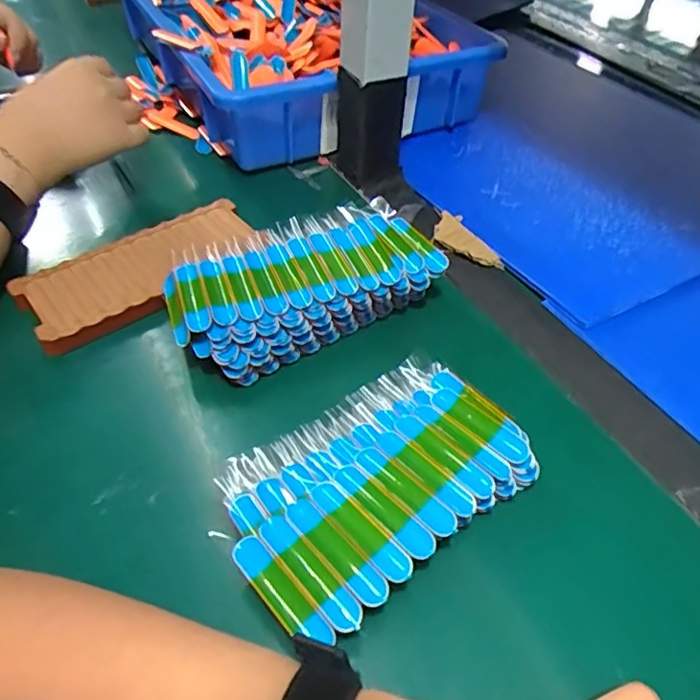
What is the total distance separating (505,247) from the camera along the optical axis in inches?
18.45

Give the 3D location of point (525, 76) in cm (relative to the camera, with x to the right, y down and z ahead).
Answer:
(22.5, -35.0, 76.5)

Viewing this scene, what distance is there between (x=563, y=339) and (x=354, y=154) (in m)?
0.246

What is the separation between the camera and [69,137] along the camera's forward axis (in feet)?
1.564

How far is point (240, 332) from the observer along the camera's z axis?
14.03 inches

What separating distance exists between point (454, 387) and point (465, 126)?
0.360m

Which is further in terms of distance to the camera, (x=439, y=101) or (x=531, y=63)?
(x=531, y=63)

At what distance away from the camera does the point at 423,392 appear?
0.349 m

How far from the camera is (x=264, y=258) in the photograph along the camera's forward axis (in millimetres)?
398

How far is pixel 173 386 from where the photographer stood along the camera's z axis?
37.1cm

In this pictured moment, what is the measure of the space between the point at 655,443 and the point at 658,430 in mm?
12

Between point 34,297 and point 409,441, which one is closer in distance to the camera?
point 409,441

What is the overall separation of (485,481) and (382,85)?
1.063ft

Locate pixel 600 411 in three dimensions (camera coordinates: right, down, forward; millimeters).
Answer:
(151, 37, 361)

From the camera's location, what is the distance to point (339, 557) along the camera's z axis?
27.7cm

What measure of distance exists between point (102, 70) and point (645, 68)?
654mm

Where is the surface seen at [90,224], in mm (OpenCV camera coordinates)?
(-235, -113, 541)

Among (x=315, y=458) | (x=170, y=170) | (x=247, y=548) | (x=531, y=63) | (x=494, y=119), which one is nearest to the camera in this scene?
(x=247, y=548)

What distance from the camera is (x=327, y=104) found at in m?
0.513

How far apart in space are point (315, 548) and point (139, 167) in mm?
423

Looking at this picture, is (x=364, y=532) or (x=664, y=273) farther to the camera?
(x=664, y=273)

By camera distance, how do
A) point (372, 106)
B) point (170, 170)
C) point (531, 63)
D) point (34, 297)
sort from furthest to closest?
1. point (531, 63)
2. point (170, 170)
3. point (372, 106)
4. point (34, 297)

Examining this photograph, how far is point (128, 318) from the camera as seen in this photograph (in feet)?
1.328
